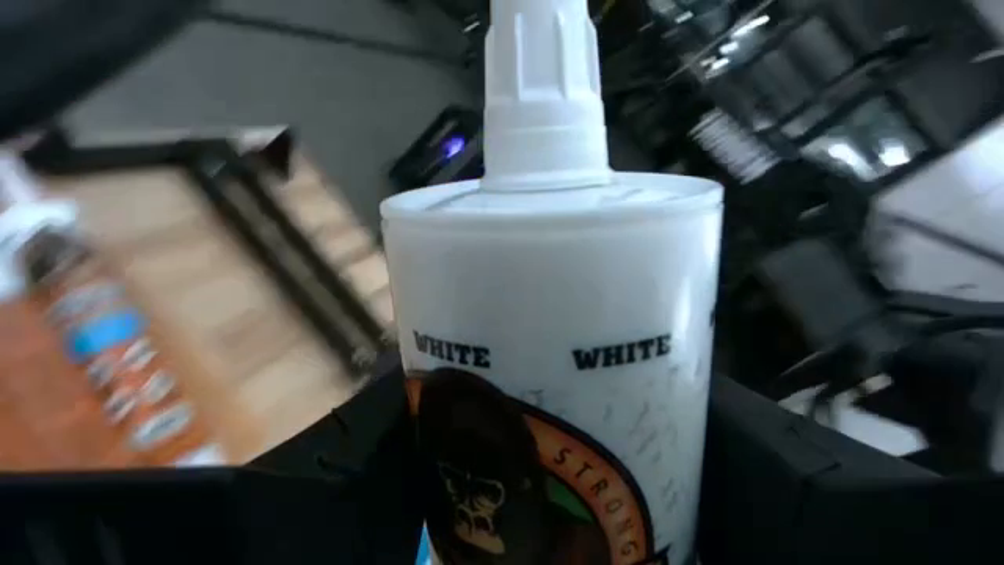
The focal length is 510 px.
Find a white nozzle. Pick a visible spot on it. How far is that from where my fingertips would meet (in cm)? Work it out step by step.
Where the fingertips would meet: pixel (552, 376), depth ~ 11.0 cm
White nozzle: pixel (545, 126), depth ~ 6.9 cm
Ahead = object depth - fingertip depth = 6.9 - 11.0 = -4.1 cm
Right of the fingertips ~ -0.5 cm
Down from the fingertips ~ -4.1 cm
Straight-line distance = sqrt(ahead**2 + right**2 + down**2) = sqrt((-4.1)**2 + (-0.5)**2 + (-4.1)**2) = 5.8 cm
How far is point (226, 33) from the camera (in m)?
2.315
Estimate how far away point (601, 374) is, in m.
0.064
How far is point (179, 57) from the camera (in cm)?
200.7
